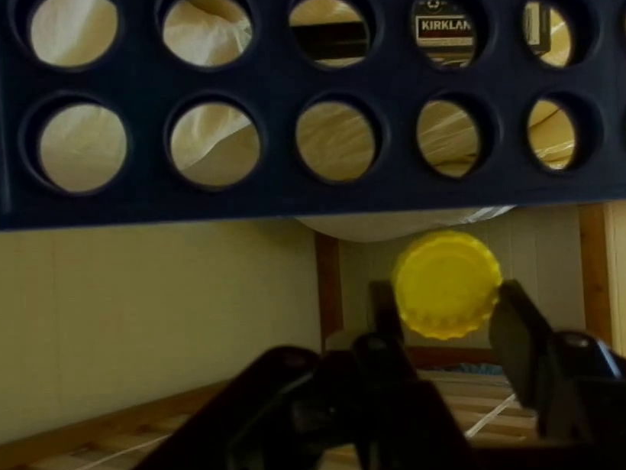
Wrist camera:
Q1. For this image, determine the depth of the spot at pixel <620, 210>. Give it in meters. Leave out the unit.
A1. 1.552

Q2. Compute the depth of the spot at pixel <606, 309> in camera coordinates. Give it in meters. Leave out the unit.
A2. 1.556

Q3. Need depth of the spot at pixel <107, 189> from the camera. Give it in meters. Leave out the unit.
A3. 0.149

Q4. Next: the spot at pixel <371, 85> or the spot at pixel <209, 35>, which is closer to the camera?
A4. spot at pixel <371, 85>

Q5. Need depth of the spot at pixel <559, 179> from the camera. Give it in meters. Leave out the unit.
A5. 0.164

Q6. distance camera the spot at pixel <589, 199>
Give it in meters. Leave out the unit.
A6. 0.166

